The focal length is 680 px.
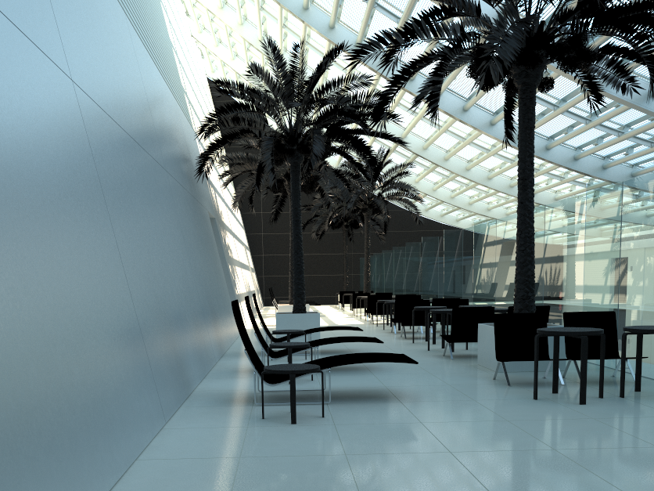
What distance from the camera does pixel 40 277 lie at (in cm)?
412

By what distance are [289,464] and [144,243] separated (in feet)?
12.6

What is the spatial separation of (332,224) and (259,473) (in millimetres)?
32923

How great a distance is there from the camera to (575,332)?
722cm

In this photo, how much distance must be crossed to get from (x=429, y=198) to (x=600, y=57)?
1036 inches

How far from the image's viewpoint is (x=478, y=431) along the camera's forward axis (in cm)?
592

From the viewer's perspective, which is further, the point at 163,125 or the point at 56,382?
the point at 163,125

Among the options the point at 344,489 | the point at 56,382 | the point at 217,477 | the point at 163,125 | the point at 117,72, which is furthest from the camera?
the point at 163,125

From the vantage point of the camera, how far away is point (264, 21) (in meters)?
27.0

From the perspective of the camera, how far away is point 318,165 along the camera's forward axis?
18.4m

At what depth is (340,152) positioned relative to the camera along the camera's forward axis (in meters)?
16.9

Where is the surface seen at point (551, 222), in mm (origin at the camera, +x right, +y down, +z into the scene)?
(3962, -382, 12524)

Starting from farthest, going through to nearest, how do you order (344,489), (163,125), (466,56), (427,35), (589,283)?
(163,125)
(466,56)
(427,35)
(589,283)
(344,489)

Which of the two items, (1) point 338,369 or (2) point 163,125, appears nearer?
(1) point 338,369

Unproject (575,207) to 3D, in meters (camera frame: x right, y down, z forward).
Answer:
(4.02, -0.57, 11.53)

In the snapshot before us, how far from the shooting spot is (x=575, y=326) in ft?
30.1

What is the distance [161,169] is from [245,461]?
22.8ft

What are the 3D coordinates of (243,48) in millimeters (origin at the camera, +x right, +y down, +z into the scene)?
(-3604, -8260, 31030)

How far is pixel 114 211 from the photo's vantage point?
6.74 meters

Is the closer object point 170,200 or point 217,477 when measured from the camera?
point 217,477

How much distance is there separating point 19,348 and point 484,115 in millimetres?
20499

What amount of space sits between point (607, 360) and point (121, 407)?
7.41 meters

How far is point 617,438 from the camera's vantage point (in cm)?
559
